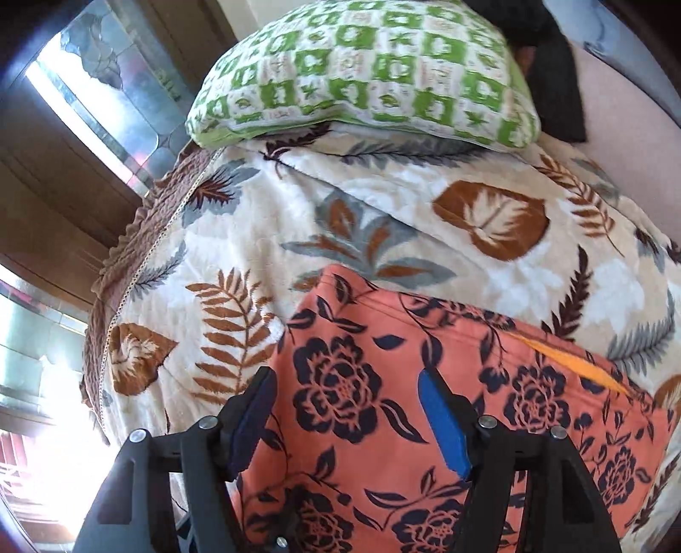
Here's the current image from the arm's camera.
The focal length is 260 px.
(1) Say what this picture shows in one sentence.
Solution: A gripper is positioned over a floral-print cloth item lying on a leaf-patterned cover, with a checked pillow nearby.
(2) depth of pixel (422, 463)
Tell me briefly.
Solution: It's 16.0 centimeters away.
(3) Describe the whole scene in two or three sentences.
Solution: A coral-coloured cloth item with a dark floral print lies on a cream cover decorated with brown and grey leaves. A green-and-white checked pillow rests at the top, and dark wood with glass panels is visible on the left. Two black gripper fingers with blue pads reach in from the bottom.
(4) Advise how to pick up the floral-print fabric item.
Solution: Pinch a fold gently and lift slowly.
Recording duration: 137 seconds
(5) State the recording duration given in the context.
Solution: 137 seconds
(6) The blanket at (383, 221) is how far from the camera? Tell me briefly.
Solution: Approximately 26.6 centimeters.
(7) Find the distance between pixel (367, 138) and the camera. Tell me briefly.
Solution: Looks like 29.9 centimeters.
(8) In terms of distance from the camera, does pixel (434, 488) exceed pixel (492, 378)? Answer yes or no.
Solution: No.
